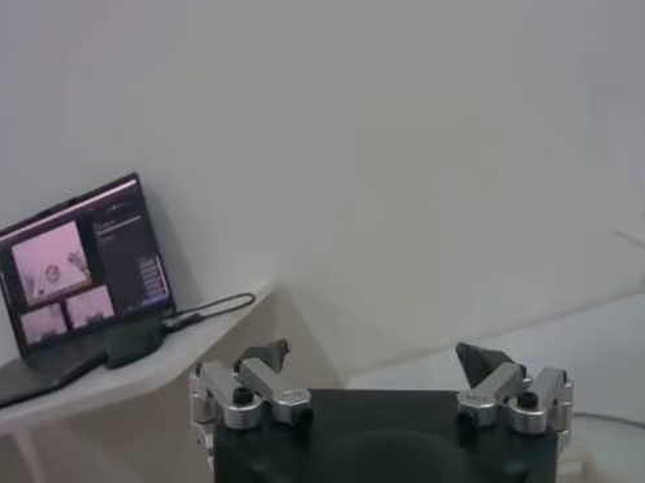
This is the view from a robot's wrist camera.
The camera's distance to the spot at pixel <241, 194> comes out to 0.781 m.
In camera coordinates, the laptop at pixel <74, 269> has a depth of 0.855 m.
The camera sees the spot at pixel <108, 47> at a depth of 0.801 m.
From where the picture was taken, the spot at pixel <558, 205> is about 0.646 m away.
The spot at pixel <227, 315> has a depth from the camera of 0.620 m.
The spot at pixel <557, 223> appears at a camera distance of 0.651 m.
